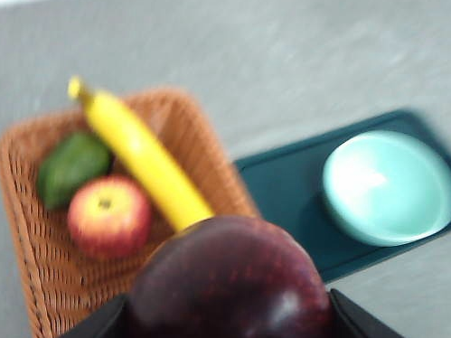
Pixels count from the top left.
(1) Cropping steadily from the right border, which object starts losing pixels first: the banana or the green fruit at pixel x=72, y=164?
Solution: the banana
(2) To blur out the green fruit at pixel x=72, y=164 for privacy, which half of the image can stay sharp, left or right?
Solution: right
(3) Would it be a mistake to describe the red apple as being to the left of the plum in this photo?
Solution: no
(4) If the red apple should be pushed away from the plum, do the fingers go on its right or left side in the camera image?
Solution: right
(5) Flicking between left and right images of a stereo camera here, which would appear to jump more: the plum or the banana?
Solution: the plum
